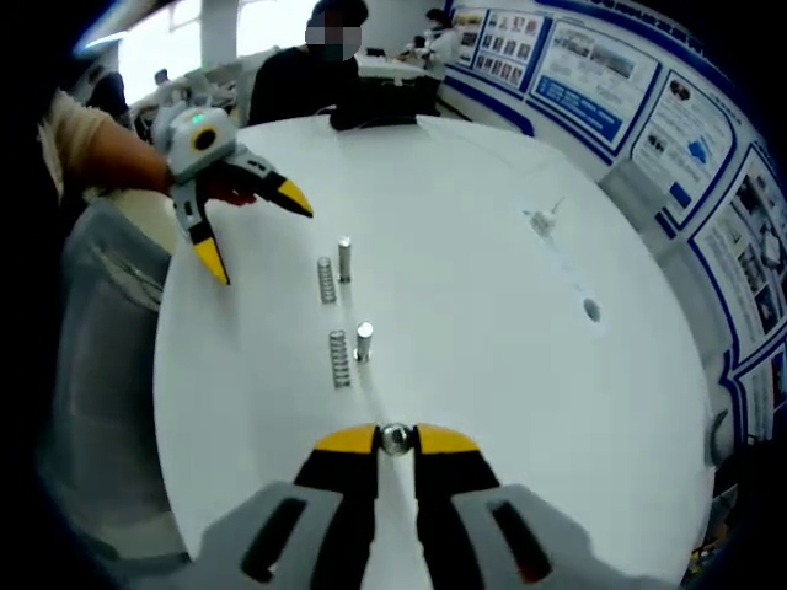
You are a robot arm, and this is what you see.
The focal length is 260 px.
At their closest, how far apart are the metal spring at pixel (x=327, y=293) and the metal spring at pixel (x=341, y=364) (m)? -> 0.035
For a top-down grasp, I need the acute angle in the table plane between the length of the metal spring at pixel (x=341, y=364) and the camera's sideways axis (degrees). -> 79
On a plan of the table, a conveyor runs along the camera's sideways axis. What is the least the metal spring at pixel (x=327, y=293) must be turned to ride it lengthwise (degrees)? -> 75
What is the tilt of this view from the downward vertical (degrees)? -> 34
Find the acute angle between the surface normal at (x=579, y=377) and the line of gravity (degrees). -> 0
